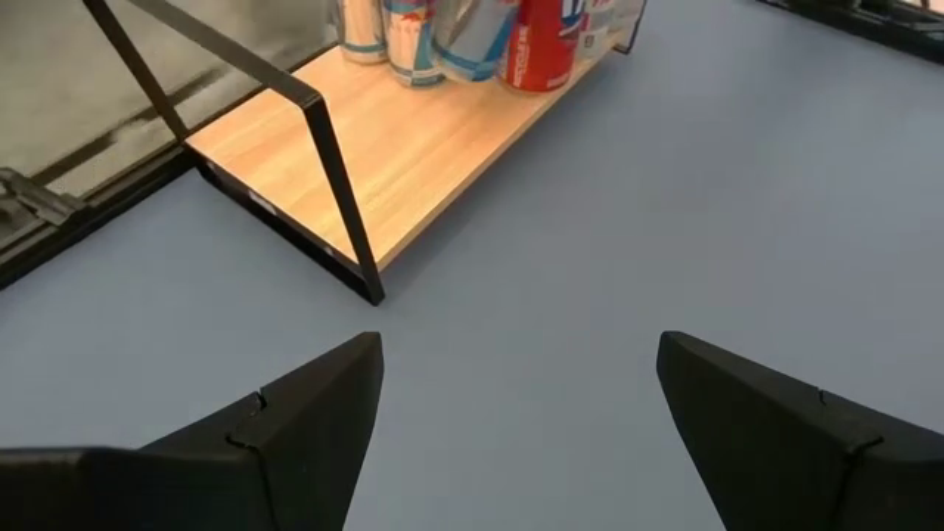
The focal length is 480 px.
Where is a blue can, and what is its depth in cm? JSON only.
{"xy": [474, 22], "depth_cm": 33.3}
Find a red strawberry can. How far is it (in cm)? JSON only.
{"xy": [536, 68], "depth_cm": 38.0}
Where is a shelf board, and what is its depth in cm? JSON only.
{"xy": [424, 137], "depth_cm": 36.4}
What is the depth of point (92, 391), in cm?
29.7
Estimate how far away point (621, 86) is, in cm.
48.1
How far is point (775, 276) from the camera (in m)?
0.367
